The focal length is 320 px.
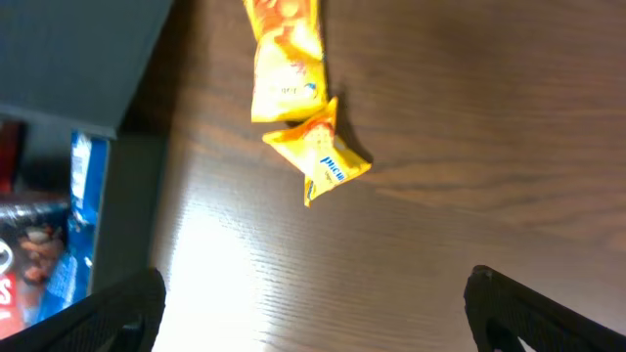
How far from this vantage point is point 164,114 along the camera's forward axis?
10.68 inches

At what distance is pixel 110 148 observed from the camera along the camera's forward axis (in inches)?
7.77

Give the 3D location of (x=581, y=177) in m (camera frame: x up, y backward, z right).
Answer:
(-0.003, -0.284, 0.245)

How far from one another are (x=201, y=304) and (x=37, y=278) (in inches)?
5.03

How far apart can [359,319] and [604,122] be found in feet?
0.93

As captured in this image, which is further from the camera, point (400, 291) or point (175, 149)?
point (400, 291)

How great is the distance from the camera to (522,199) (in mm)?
286

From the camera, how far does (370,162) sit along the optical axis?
27.9 cm

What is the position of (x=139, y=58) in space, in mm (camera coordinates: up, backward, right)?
(76, -206, -112)

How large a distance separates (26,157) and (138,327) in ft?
0.92

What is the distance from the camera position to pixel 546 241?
293mm

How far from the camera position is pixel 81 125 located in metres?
0.20

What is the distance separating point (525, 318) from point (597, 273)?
0.33 m

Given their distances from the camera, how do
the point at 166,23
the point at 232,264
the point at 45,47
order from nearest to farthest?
the point at 45,47 → the point at 166,23 → the point at 232,264

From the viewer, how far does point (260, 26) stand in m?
0.24

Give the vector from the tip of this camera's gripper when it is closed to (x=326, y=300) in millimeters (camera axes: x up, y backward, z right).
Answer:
(-84, -204, 15)

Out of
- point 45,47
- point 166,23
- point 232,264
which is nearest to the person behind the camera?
point 45,47

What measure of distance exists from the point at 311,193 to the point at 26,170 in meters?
0.25

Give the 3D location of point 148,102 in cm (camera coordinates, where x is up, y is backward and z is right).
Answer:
(6.2, -26.9, -13.8)

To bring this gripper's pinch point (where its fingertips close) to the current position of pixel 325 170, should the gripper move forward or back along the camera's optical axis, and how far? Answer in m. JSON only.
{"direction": "forward", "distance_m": 0.148}

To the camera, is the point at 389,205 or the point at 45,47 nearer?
the point at 45,47

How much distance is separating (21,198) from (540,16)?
0.44 meters

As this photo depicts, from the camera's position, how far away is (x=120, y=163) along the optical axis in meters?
0.21

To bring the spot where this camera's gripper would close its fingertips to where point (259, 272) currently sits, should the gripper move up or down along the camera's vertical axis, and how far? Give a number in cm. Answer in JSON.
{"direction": "down", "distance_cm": 5.6}

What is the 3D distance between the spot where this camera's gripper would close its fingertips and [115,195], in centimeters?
18.0

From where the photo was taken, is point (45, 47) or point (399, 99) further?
point (399, 99)

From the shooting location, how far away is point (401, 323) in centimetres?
30.3
